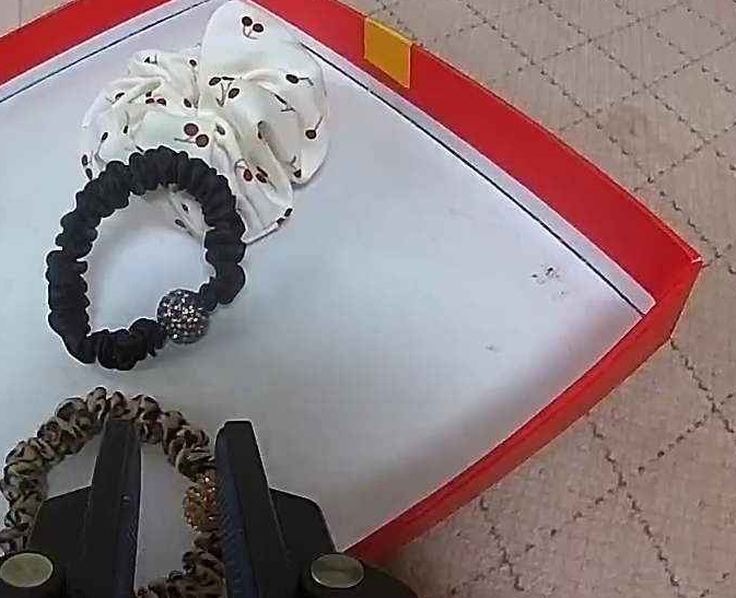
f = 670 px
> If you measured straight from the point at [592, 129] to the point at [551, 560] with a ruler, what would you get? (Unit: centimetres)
14.8 centimetres
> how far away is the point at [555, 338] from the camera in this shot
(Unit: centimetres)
16.8 centimetres
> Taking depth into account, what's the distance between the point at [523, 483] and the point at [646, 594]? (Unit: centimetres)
4.2 centimetres
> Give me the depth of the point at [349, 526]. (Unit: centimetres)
14.3 centimetres
